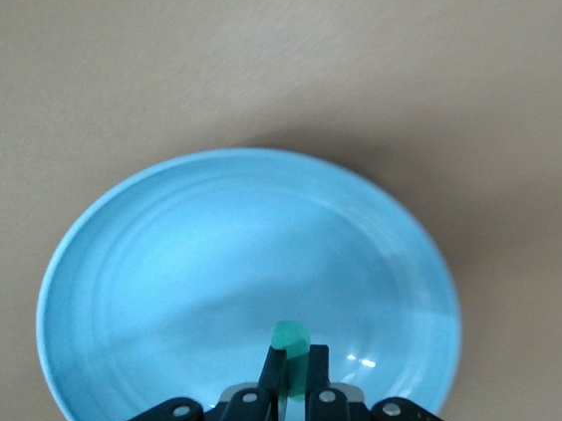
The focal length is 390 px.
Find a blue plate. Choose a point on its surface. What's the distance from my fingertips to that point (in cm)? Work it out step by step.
Where the fingertips would meet: pixel (297, 367), depth ≈ 16.4 cm
Blue plate: pixel (171, 281), depth ≈ 19.4 cm
Ahead = object depth − fingertip depth = 19.4 − 16.4 = 3.0 cm
Right of the fingertips ≈ -6.5 cm
Down from the fingertips ≈ -3.2 cm
Total distance = √(ahead² + right² + down²) = √(3.0² + (-6.5)² + (-3.2)²) = 7.8 cm
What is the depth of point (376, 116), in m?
0.18
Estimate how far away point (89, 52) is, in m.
0.17
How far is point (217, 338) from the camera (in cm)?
20.4
